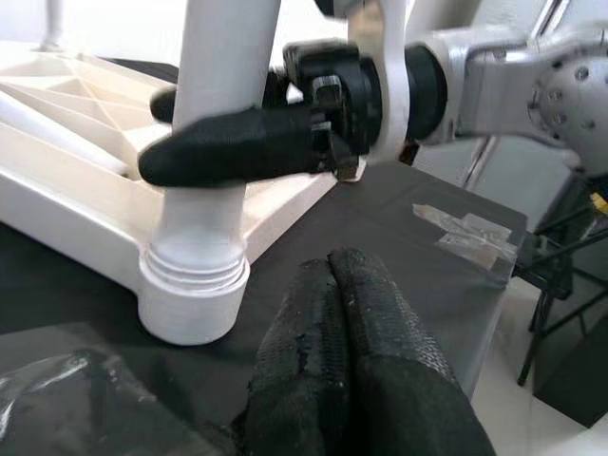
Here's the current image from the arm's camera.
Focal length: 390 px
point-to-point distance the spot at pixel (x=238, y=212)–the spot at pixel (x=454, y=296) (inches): 9.3
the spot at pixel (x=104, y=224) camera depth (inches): 8.4
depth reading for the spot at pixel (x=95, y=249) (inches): 8.7
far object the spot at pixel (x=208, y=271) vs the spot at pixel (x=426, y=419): spot at pixel (x=208, y=271)
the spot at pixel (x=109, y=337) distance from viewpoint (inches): 7.7
